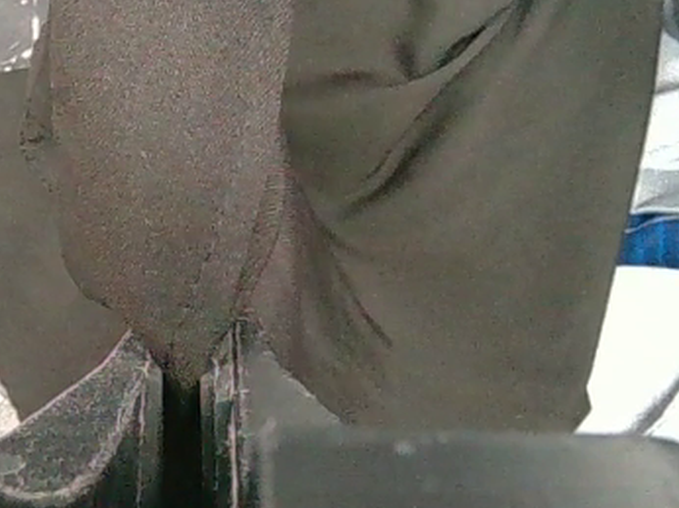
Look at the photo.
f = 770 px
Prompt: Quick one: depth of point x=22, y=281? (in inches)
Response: around 14.3 in

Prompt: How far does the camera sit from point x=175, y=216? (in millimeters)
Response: around 105 mm

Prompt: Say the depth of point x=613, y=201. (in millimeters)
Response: around 343 mm

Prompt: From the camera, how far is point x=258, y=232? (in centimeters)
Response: around 11.2 cm

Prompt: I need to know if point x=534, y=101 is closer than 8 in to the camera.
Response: no

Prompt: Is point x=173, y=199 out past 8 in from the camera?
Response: no

